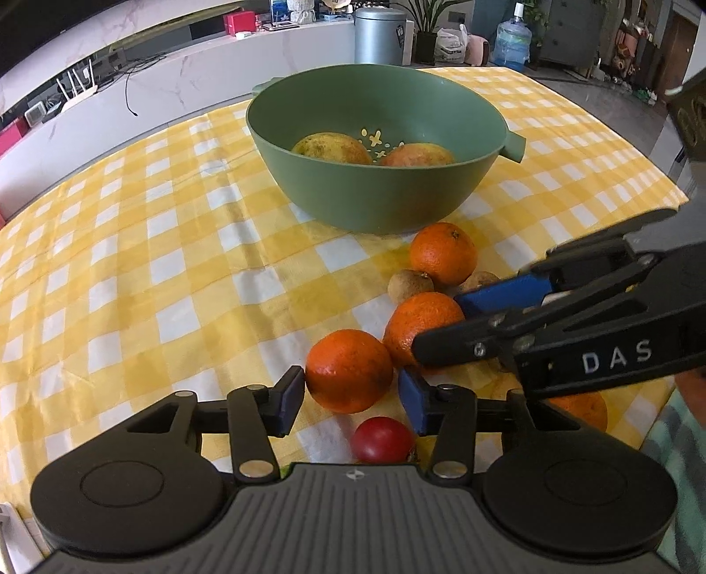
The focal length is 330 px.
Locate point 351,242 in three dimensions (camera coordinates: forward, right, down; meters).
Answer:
(0.236, -0.002, -0.038)

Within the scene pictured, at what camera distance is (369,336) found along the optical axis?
156 mm

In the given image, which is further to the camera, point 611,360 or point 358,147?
point 358,147

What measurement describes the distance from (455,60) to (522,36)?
63.2 centimetres

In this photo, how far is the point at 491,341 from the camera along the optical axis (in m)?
0.11

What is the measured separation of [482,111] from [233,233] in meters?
0.23

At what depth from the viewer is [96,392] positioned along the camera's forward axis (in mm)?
164

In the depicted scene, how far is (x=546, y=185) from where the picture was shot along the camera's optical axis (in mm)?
294

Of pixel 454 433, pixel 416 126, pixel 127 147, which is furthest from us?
pixel 127 147

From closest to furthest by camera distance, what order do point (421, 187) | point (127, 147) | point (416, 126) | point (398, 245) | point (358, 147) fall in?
point (421, 187)
point (358, 147)
point (398, 245)
point (416, 126)
point (127, 147)

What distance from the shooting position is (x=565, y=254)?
0.463 feet

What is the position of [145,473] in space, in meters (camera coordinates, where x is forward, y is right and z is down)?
(0.049, -0.042, 0.036)

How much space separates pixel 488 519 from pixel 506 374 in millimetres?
152

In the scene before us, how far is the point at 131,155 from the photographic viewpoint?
326 millimetres

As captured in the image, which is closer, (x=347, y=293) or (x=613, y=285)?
(x=613, y=285)

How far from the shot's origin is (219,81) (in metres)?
1.21

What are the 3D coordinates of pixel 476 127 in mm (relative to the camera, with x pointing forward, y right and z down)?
(241, 104, -142)

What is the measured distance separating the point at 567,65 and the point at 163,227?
370.8cm

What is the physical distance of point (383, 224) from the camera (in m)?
0.21

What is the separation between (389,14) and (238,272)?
1570 millimetres

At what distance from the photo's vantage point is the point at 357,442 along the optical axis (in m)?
0.15

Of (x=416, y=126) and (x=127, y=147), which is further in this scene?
(x=127, y=147)

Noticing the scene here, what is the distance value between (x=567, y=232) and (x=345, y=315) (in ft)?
0.72
